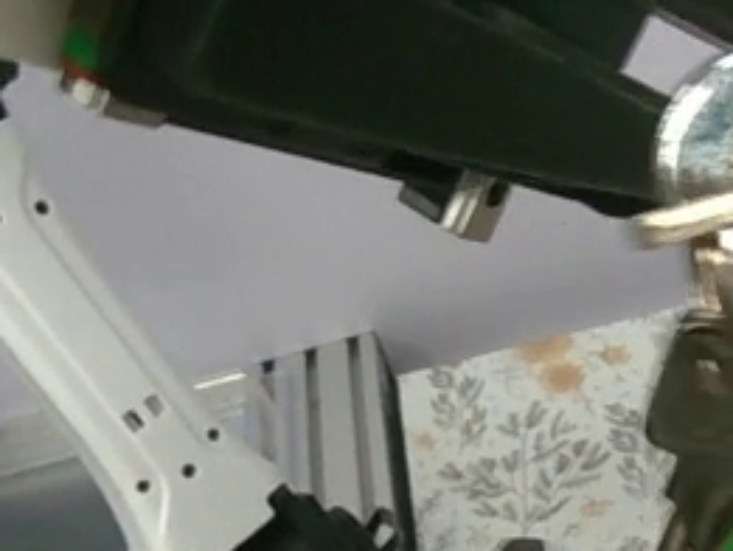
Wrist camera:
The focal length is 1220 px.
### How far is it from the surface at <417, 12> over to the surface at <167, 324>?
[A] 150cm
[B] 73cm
[B] 73cm

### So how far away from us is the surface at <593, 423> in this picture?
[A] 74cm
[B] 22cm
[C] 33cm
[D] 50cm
[A] 74cm

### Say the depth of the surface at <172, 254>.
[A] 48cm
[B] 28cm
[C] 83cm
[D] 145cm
[C] 83cm

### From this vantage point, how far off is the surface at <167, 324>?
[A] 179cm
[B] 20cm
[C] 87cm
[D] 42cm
[C] 87cm

